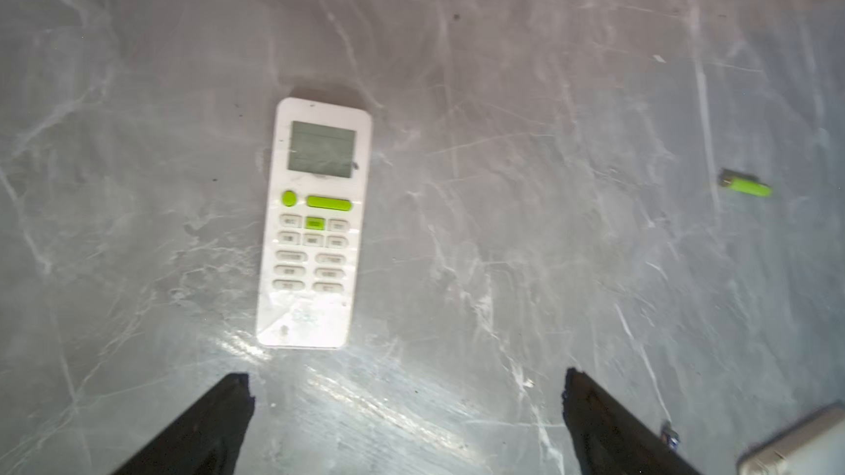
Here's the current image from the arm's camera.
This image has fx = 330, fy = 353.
[INFO] gripper opening for the white remote control seen at (323,133): 0.06 m
